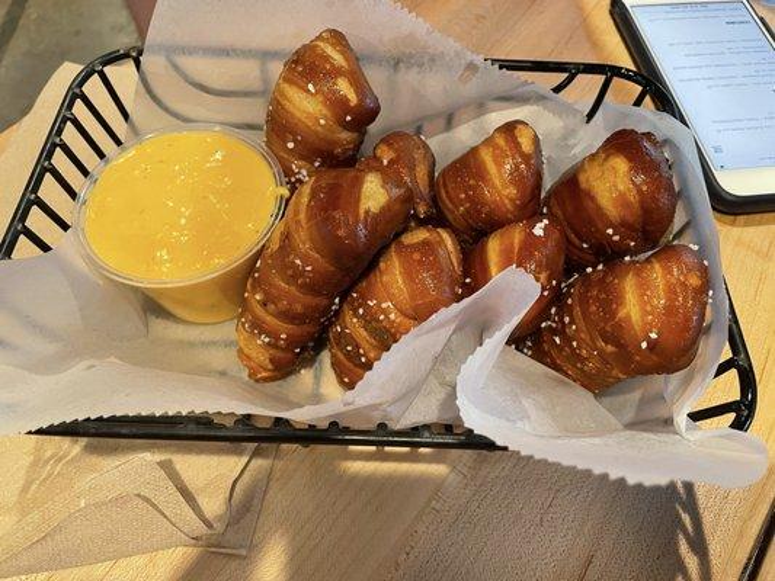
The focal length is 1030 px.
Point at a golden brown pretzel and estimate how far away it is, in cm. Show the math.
Pixel: (314, 265)
Edge pixels: (246, 366), (375, 172)
Size in the image = sqrt((375 - 246)^2 + (366 - 172)^2) = 233 px
Actual size ≈ 7.5 cm
Depth = focal length * actual size / size in the image = 1030 * 7.5 / 233 = 33.2 cm
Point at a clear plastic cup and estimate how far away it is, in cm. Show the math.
Pixel: (199, 286)
Edge pixels: (85, 183), (246, 282)
Size in the image = sqrt((246 - 85)^2 + (282 - 183)^2) = 189 px
Actual size ≈ 6.7 cm
Depth = focal length * actual size / size in the image = 1030 * 6.7 / 189 = 36.5 cm
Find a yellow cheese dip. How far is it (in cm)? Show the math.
Pixel: (183, 218)
Edge pixels: (95, 256), (281, 176)
Size in the image = sqrt((281 - 95)^2 + (256 - 176)^2) = 202 px
Actual size ≈ 7.4 cm
Depth = focal length * actual size / size in the image = 1030 * 7.4 / 202 = 37.7 cm
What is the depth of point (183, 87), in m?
0.393
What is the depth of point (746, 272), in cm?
39.3
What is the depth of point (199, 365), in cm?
37.6
